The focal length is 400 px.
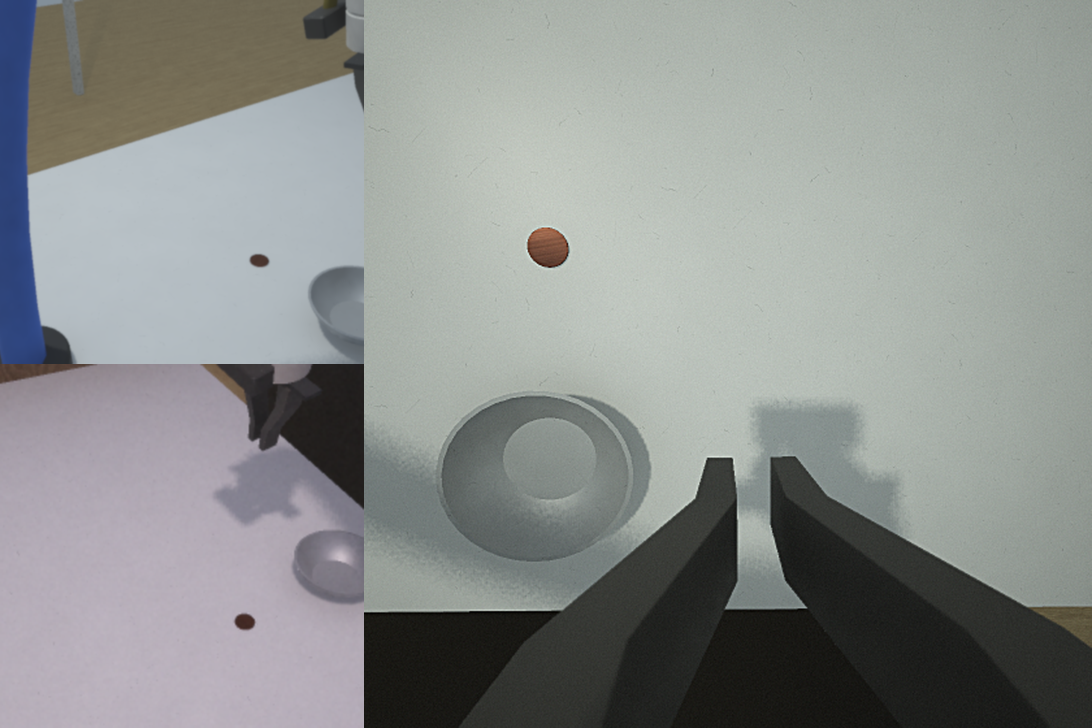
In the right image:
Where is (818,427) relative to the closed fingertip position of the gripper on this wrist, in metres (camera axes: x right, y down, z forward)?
(0.064, 0.012, 0.195)

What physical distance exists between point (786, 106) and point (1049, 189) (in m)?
0.220

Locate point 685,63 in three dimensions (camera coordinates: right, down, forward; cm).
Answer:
(-2.6, -18.8, 25.0)

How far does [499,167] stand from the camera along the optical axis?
243mm

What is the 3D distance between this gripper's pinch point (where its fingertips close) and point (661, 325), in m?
0.179

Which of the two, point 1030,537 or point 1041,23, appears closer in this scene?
point 1041,23

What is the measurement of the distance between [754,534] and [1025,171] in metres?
0.352

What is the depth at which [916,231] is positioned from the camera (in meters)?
0.299

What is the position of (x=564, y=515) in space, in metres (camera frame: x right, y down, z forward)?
(-0.115, 0.107, 0.281)

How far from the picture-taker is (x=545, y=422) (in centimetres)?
27.4

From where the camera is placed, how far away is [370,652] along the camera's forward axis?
493 mm

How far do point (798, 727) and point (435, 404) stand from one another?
546 millimetres

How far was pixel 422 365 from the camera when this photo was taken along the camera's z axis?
0.842 ft

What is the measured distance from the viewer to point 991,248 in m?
0.313

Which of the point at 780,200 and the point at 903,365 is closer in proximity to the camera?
the point at 780,200

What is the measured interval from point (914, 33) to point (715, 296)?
222 mm

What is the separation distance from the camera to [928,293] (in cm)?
31.1

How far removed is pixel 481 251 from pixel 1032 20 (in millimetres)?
411

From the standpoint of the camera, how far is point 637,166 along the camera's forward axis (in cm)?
25.7

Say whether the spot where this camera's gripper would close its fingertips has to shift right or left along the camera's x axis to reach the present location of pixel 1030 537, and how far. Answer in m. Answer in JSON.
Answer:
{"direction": "right", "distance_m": 0.280}

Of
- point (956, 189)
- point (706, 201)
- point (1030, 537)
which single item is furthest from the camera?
point (1030, 537)

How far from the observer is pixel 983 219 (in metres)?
0.307

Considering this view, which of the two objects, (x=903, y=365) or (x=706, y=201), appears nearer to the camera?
(x=706, y=201)

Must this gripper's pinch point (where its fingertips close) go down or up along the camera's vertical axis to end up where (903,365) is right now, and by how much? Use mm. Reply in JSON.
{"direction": "up", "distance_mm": 38}

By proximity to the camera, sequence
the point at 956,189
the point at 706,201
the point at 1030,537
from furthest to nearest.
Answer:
1. the point at 1030,537
2. the point at 956,189
3. the point at 706,201

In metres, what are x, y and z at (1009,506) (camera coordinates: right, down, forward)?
(0.259, 0.131, 0.367)

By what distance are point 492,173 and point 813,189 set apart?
0.206 metres
